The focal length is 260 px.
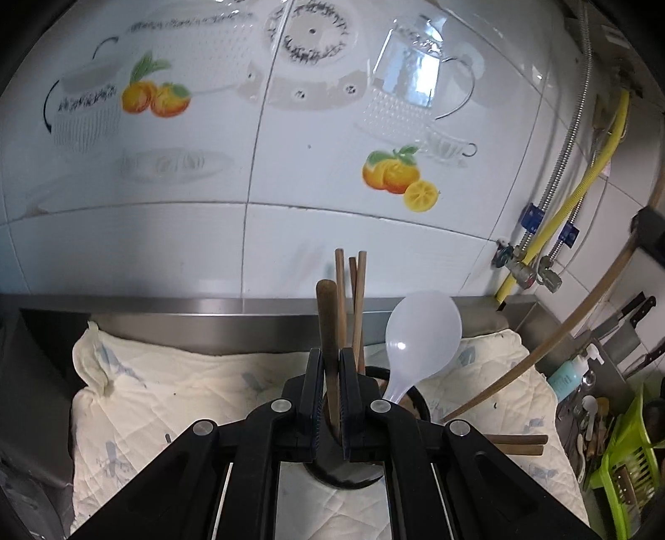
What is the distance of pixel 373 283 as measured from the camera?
0.322m

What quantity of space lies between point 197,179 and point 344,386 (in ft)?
0.648

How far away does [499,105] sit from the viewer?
211 mm

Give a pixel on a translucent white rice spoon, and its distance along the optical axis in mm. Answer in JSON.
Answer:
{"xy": [419, 336], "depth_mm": 233}

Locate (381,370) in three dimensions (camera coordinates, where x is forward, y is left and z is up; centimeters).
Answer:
(24.0, -4.9, -10.0)

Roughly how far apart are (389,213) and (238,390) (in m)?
0.278

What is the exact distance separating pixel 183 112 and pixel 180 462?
222 mm

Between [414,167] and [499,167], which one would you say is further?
[499,167]

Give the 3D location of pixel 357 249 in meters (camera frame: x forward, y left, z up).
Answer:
(0.282, -0.027, 0.023)

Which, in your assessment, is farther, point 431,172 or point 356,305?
point 431,172

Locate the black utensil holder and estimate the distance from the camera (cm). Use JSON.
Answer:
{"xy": [418, 405], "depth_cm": 21.6}

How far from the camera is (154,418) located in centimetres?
21.3

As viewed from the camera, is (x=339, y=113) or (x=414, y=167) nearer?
(x=339, y=113)

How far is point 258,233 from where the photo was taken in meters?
0.238

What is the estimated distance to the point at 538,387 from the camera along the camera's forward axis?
0.363 metres

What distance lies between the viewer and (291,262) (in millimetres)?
268

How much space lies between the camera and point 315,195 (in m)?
0.232

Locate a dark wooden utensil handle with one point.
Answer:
[328, 331]

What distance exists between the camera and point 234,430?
0.069 metres

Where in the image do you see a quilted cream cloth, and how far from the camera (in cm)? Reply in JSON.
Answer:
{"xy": [173, 400], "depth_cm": 24.2}

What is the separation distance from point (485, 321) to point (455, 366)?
0.391 ft
